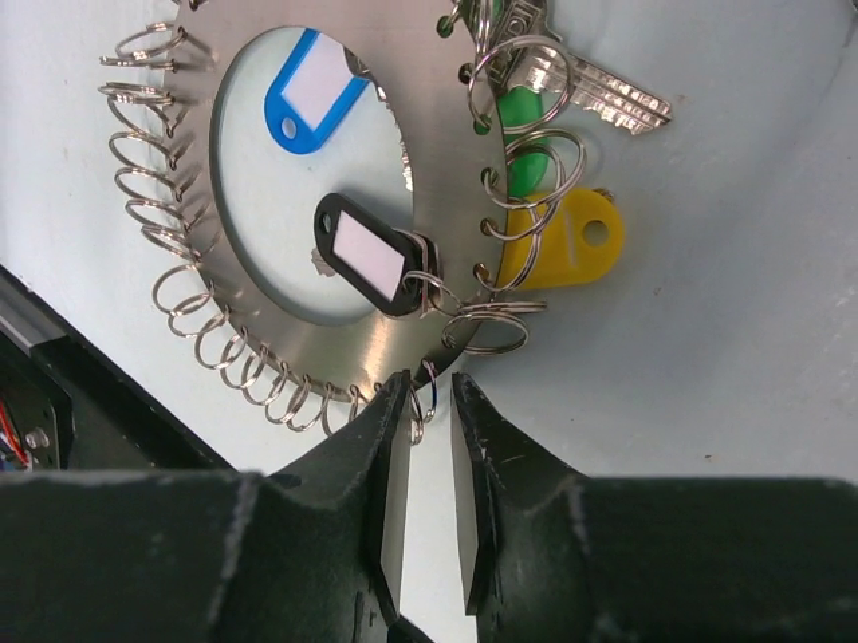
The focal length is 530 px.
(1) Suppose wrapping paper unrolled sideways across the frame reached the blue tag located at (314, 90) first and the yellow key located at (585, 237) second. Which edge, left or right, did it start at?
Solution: left
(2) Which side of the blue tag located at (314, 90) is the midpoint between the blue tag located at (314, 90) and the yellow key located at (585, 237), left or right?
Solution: right
